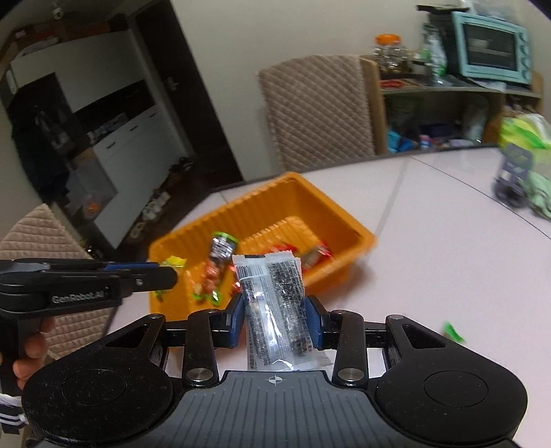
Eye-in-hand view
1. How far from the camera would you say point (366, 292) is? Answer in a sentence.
I'd estimate 30.0 centimetres.
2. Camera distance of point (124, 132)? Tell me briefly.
Roughly 203.0 centimetres.
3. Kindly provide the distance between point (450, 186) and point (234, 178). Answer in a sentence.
I'd say 206.1 centimetres.
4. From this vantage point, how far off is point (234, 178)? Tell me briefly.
Looks like 227.3 centimetres.
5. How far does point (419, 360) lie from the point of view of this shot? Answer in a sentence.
Its depth is about 5.8 centimetres.
